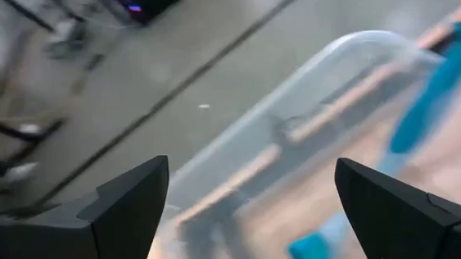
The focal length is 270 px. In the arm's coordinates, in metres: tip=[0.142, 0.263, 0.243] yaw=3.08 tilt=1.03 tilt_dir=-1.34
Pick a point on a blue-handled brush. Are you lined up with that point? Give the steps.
Blue-handled brush: at (314, 251)
Where the gripper would land if lowered straight down: (342, 257)
Gap right in the picture ≈ -0.020 m
Gap up in the picture ≈ 0.001 m
Picture right, in the arm's axes = (cos(yaw), sin(yaw)) = (cos(3.08), sin(3.08)) = (-0.998, 0.062)
Picture up, in the arm's axes = (-sin(yaw), cos(yaw)) = (-0.062, -0.998)
Move = gap right × picture right + gap up × picture up = -0.020 × (-0.998, 0.062) + 0.001 × (-0.062, -0.998) = (0.020, -0.002) m
Target = tip + move = (0.142, 0.263) + (0.020, -0.002) = (0.162, 0.261) m
Length of the move = √(0.020² + (-0.002)²) = 0.02010 m
Lined up (within 0.02 m)? 0.02010 ≥ 0.02, so no
